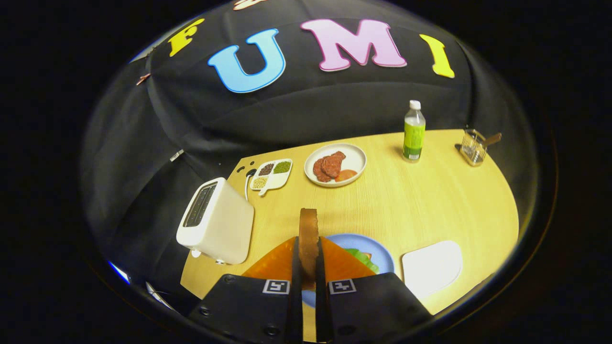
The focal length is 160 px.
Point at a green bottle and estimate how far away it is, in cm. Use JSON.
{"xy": [413, 120], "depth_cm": 32.0}
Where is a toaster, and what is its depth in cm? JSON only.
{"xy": [213, 233], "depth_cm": 23.7}
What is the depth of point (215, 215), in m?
0.259
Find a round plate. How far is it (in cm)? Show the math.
Position in the image: (354, 163)
Edges: (305, 173), (365, 156)
Span in pixels = √((365 - 305)² + (173 - 156)²) = 62 px
Actual span ≈ 20.0 cm
Depth = focal length × actual span / span in pixels = 160 × 20.0 / 62 = 51.6 cm
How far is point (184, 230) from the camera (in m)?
0.223
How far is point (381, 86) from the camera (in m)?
0.439
